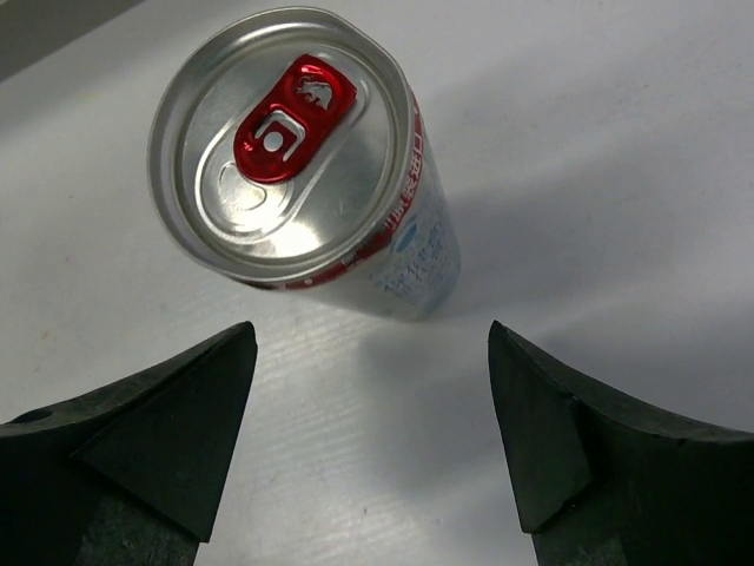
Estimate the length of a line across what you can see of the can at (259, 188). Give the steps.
True size ≈ 5.2 cm
Edges: (160, 218), (427, 140)
Size in the image = √((427 - 160)² + (218 - 140)²) = 278 px
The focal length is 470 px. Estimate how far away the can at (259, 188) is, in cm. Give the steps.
Distance from the camera = focal length · true size / size in the image = 470 · 5.2 / 278 = 8.8 cm
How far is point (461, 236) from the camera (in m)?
0.209
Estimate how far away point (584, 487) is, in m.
0.074
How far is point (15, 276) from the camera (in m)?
0.258
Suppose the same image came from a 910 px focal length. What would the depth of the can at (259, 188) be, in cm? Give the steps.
Distance from the camera = focal length · true size / size in the image = 910 · 5.2 / 278 = 17.0 cm
